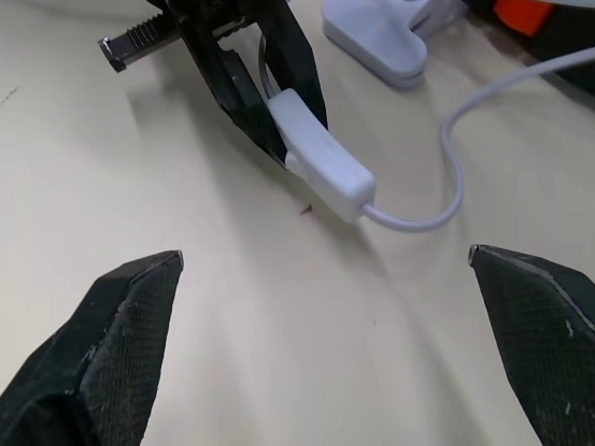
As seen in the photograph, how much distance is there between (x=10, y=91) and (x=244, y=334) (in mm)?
165

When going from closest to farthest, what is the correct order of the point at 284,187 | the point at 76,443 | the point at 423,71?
the point at 76,443 → the point at 284,187 → the point at 423,71

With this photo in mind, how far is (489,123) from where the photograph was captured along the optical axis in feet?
0.793

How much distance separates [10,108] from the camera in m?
0.196

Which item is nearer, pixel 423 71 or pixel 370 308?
pixel 370 308

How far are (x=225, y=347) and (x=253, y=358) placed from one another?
0.037 ft

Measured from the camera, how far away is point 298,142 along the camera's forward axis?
0.520 feet

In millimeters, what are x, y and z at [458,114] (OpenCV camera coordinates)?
(91, -61, 241)

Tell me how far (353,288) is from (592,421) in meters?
0.119

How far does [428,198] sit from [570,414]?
0.485ft

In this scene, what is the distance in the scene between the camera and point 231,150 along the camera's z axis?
0.674 ft

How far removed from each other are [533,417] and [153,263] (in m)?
0.079

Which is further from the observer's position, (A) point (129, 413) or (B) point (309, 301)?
(B) point (309, 301)

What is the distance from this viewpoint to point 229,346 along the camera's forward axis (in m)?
0.159

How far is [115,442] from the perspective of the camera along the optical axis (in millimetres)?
65

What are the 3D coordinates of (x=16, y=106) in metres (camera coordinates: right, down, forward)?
(-0.134, -0.056, 0.197)

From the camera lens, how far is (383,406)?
159mm

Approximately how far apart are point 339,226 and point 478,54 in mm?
163

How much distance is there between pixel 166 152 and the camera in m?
0.199

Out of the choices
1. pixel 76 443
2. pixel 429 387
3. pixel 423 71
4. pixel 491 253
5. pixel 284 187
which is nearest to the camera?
pixel 76 443

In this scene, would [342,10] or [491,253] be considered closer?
[491,253]

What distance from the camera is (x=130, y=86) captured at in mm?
213

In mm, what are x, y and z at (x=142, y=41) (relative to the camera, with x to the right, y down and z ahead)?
(-67, -79, 182)
